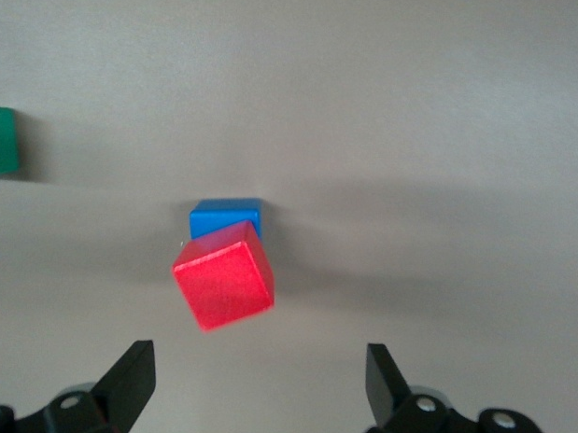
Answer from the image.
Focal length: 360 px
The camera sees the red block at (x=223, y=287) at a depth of 8.7 inches.
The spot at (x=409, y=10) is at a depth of 10.8 inches.
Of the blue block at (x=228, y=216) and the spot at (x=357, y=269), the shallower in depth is the blue block at (x=228, y=216).
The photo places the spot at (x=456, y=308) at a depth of 13.2 inches.
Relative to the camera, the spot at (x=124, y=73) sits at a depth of 11.0 inches.
